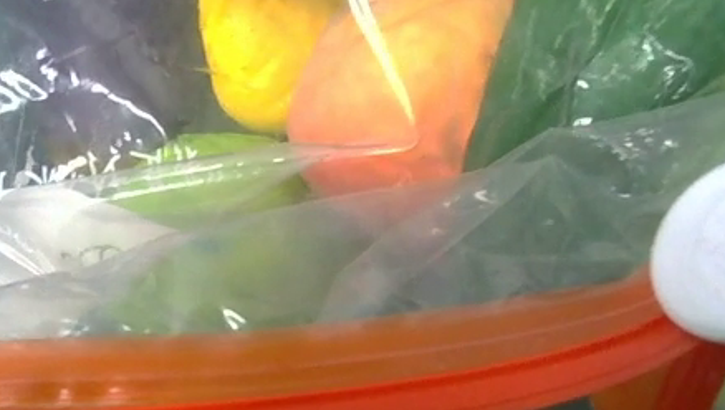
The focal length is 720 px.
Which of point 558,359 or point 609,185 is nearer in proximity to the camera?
point 558,359

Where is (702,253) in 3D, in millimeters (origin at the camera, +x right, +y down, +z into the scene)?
(36, 5, 83)

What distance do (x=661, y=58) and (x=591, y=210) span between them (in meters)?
0.03

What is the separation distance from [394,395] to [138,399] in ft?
0.09

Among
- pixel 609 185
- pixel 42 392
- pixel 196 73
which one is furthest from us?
pixel 196 73

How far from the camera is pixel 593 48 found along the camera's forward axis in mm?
123

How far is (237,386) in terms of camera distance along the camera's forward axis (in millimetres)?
75

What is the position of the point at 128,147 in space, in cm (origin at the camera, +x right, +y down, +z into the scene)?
(-5.9, -1.5, 17.6)

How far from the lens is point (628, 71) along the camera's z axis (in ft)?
0.40

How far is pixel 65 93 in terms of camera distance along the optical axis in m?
0.18

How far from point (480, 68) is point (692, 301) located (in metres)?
0.07

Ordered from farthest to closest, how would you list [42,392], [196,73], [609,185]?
[196,73] > [609,185] > [42,392]

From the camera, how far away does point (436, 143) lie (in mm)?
139

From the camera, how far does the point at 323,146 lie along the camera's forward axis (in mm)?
150

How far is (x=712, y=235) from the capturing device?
8.3 cm

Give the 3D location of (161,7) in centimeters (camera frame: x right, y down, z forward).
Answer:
(-5.0, -4.9, 17.6)

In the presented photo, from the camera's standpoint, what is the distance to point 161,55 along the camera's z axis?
176mm

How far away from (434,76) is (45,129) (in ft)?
0.35

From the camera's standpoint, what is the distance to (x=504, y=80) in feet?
0.43

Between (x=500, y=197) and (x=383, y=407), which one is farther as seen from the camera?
(x=500, y=197)

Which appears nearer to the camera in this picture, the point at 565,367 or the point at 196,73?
the point at 565,367

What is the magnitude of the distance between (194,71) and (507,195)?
94mm

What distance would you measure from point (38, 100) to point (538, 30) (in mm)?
129
